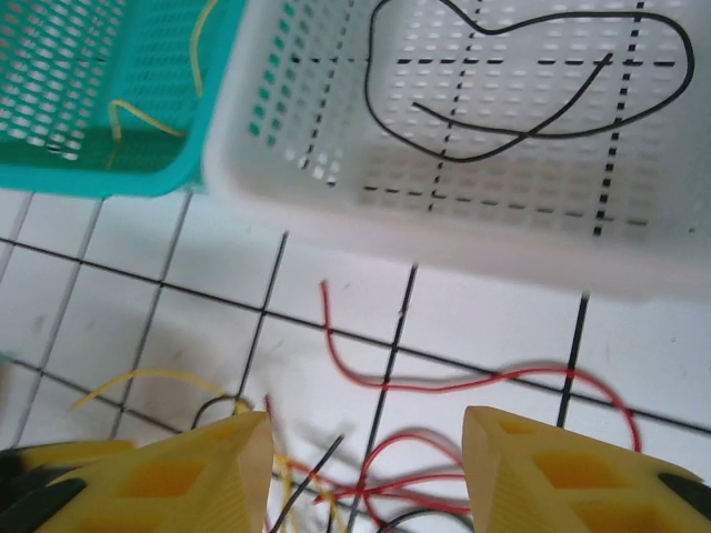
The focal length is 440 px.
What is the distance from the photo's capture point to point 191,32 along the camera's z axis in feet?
1.298

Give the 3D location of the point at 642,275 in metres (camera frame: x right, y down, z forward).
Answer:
(0.096, 0.002, 0.145)

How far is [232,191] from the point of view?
8.37 inches

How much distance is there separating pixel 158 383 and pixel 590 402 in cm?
29.3

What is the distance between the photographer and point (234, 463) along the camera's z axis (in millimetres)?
70

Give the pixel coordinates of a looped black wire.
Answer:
(523, 136)

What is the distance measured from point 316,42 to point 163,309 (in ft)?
0.741

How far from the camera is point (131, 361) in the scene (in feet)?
1.132

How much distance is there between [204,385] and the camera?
317 mm

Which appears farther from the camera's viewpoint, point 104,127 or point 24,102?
point 104,127

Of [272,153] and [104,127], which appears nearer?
[272,153]

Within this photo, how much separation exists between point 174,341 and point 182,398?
0.142 ft

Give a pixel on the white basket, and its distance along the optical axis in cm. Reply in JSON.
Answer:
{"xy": [500, 239], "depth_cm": 16.5}

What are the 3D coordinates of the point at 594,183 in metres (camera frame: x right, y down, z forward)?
(0.138, -0.050, 0.250)

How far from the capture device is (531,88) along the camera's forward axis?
0.275 metres

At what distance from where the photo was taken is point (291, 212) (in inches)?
7.77

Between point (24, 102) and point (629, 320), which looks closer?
point (629, 320)

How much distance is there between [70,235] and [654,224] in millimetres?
455

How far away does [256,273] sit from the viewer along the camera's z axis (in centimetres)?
32.2
